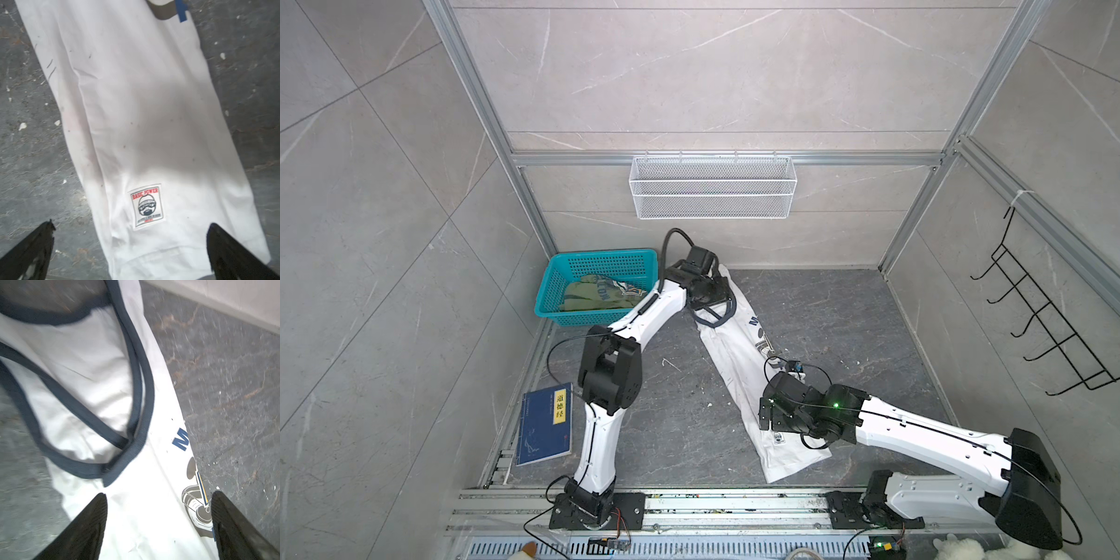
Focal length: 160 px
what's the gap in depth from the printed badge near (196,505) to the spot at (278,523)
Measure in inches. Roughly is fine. Roughly 4 inches
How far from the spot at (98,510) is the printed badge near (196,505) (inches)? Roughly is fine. Roughly 10 inches
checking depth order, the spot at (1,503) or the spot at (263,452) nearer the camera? The spot at (1,503)
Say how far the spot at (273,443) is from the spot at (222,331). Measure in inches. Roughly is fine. Roughly 12 inches
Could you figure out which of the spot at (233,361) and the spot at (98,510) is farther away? The spot at (233,361)
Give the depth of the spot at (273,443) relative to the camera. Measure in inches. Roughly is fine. Roughly 14 inches
